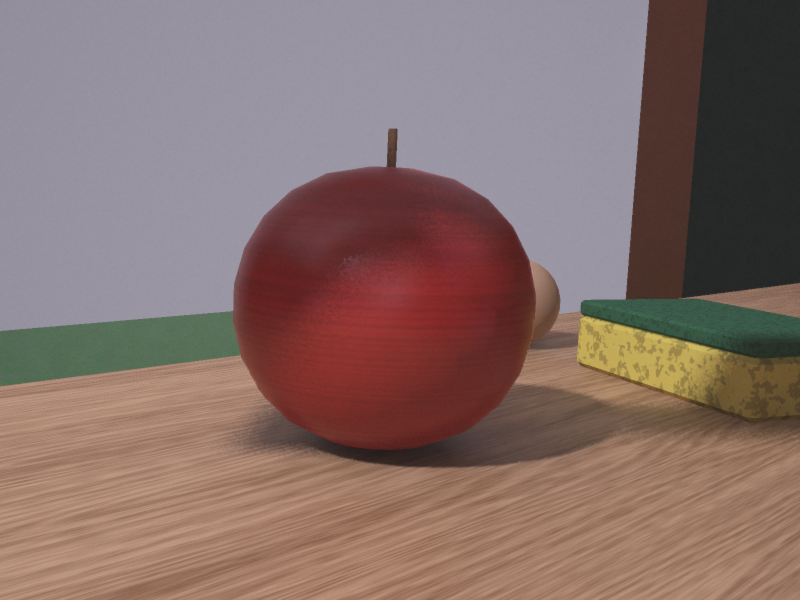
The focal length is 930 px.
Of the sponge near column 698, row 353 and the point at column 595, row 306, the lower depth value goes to the sponge near column 698, row 353.
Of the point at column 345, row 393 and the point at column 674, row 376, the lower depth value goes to the point at column 345, row 393.
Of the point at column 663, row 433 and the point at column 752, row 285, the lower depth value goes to the point at column 663, row 433.
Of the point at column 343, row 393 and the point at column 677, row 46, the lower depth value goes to the point at column 343, row 393.
